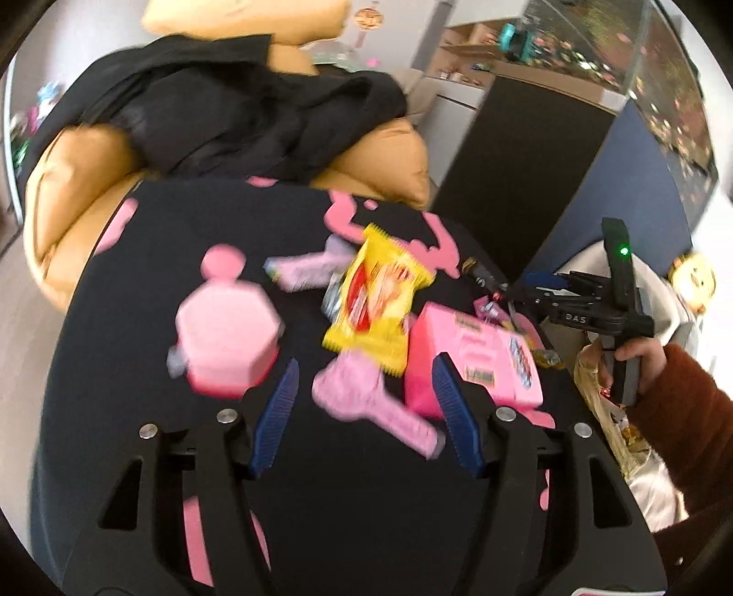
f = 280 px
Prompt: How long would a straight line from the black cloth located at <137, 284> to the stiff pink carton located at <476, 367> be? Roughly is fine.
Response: 26 centimeters

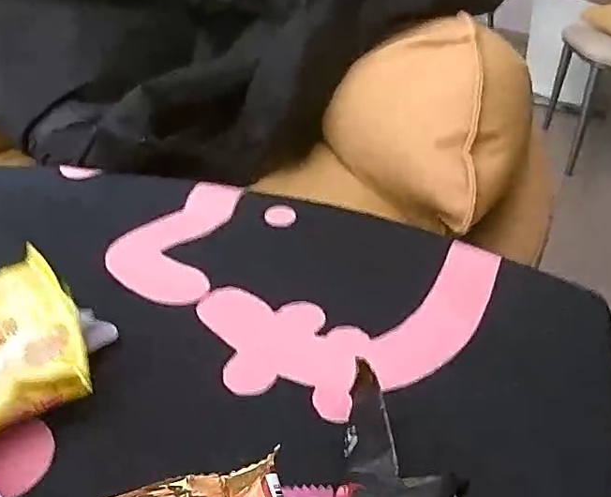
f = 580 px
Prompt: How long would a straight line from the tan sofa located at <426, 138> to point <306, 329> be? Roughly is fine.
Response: 17 centimeters

